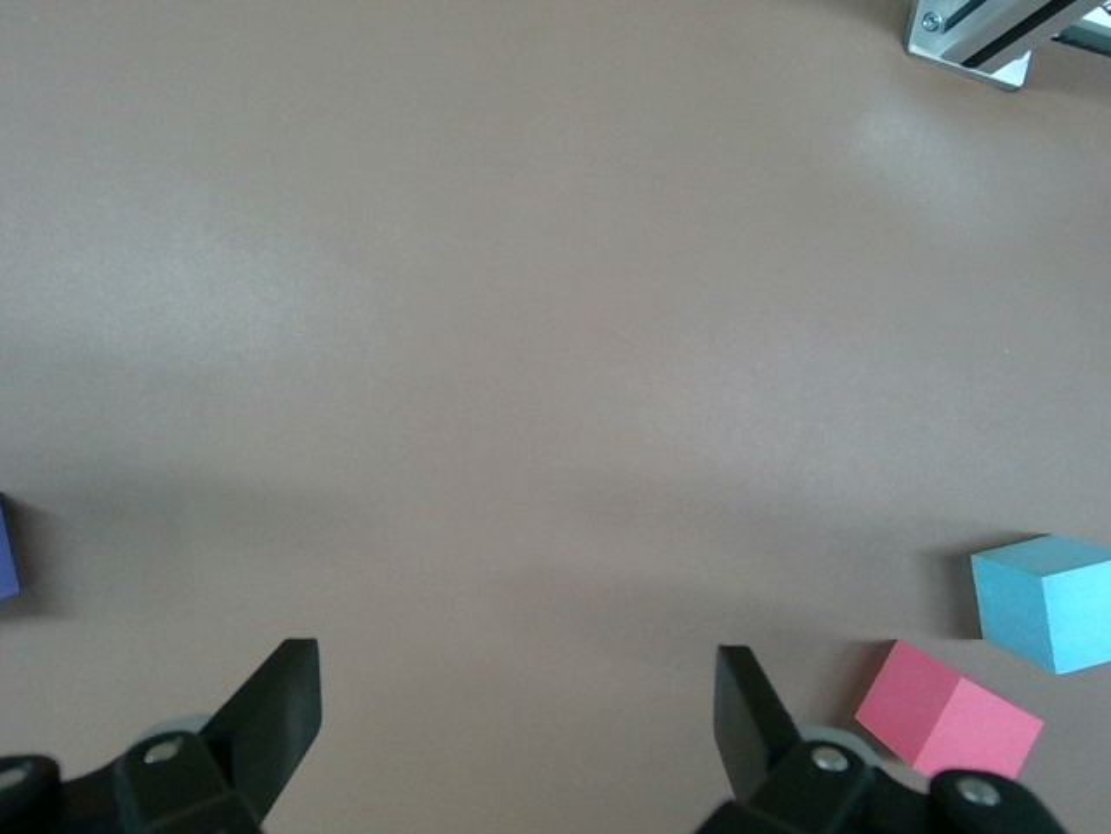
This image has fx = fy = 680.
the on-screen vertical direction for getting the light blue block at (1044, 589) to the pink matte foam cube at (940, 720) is down
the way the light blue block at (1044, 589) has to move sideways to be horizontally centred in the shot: left.
